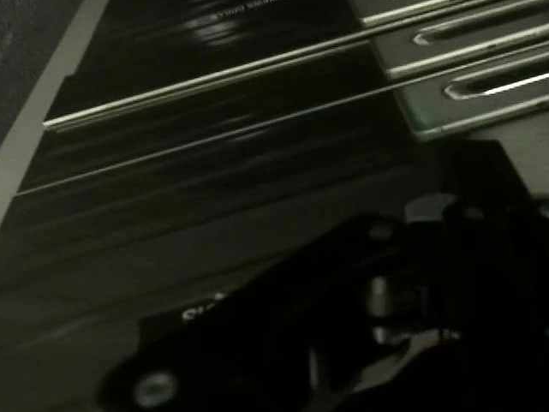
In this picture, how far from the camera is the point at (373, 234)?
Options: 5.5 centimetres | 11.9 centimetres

11.9 centimetres

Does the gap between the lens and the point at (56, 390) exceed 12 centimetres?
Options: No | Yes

Yes

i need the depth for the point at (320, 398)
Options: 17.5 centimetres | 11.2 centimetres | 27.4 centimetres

11.2 centimetres

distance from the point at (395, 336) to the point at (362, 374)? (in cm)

1.2 centimetres

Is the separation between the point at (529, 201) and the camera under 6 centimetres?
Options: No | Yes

No

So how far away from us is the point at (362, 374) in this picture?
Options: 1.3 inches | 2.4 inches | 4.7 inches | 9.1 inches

4.7 inches

